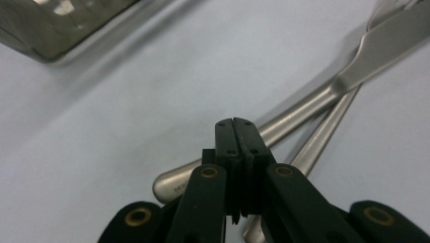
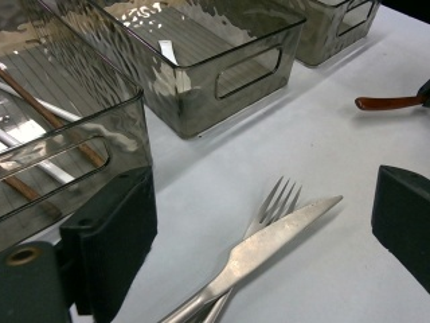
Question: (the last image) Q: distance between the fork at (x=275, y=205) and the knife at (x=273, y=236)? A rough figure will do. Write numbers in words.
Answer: Three centimetres.

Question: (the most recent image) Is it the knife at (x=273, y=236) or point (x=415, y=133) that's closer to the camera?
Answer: The knife at (x=273, y=236).

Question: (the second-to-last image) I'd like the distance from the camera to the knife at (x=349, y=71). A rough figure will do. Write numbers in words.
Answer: Twelve centimetres.

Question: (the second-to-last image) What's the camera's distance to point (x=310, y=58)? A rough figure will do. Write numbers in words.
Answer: Twelve centimetres.

